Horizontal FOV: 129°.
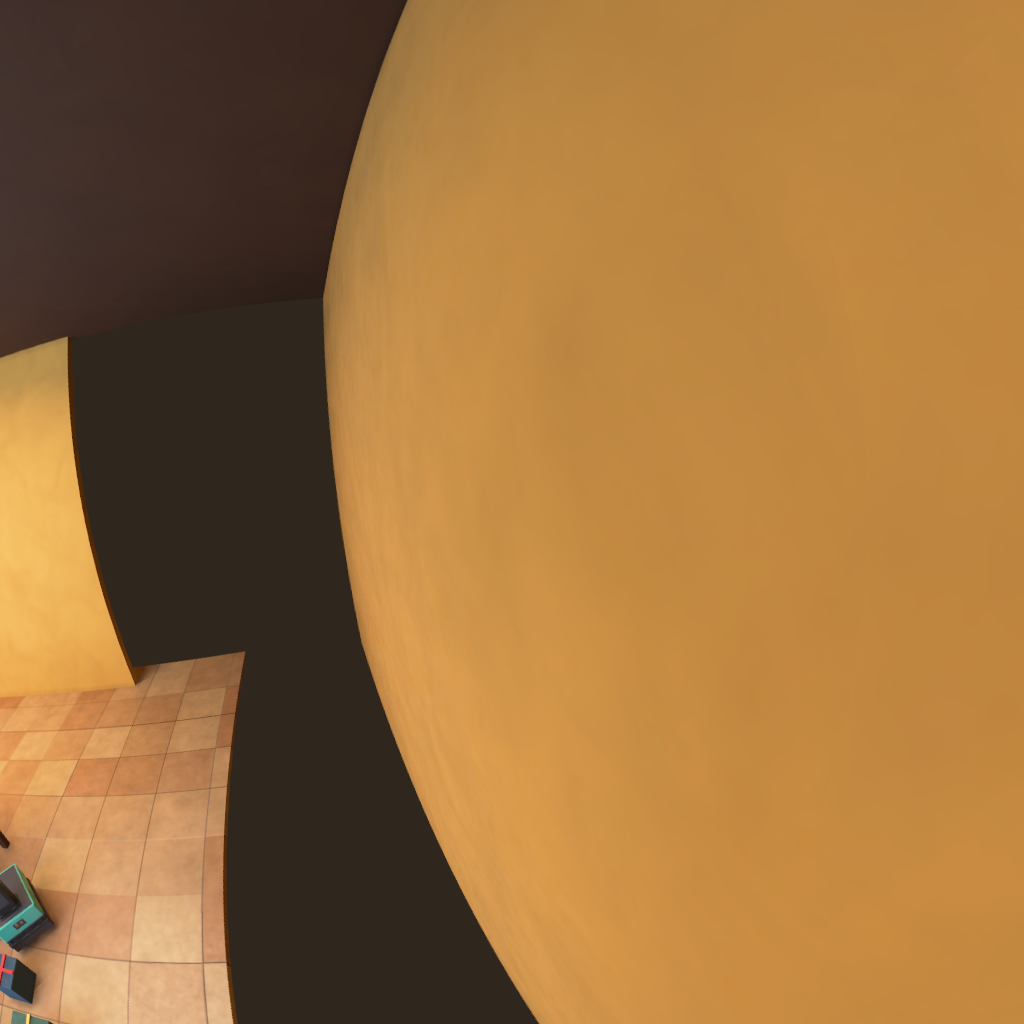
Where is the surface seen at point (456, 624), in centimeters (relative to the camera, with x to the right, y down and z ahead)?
(-10.0, 20.2, 79.5)

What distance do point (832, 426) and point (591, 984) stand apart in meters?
0.953

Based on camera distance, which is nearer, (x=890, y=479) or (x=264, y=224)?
(x=890, y=479)

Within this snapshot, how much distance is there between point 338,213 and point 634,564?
8.724ft

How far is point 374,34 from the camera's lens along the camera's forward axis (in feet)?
2.472

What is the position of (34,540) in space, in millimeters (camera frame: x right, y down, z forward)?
(-4675, 279, 2655)

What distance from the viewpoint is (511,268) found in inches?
16.37

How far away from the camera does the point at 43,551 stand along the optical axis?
2.721 meters

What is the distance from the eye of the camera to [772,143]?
14.8 centimetres

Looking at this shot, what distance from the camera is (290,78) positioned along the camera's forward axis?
863 millimetres

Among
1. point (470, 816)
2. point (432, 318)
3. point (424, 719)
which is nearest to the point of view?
point (432, 318)

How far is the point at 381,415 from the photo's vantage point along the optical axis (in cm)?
120.5

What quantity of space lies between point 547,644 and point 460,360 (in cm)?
37.8

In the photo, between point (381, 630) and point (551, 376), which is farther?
point (381, 630)

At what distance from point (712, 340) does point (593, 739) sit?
0.370 metres

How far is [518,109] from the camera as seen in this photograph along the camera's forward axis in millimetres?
339

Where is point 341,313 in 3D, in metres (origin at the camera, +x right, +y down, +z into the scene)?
(-0.880, -1.024, 2.074)

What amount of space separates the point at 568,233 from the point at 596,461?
7.52 inches

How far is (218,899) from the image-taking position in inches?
57.61

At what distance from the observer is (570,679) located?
433 mm

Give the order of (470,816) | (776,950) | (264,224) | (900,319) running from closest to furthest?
(900,319), (776,950), (470,816), (264,224)

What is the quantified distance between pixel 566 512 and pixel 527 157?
1.149ft

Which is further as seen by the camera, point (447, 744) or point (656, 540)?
point (447, 744)
